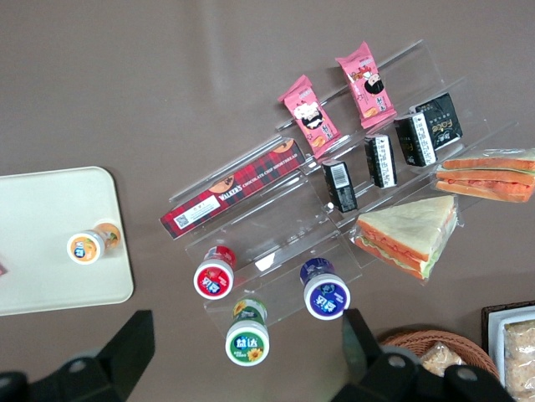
Measuring the similar wedge at pixel (409, 233)'s sideways offset from the gripper along the camera's right-to-left axis, is it negative or positive?
negative
If one person said the sandwich at pixel (494, 173) is left of the similar wedge at pixel (409, 233) and another said the similar wedge at pixel (409, 233) is left of the sandwich at pixel (494, 173), which claim would be wrong, the second claim or the first claim?
the first claim
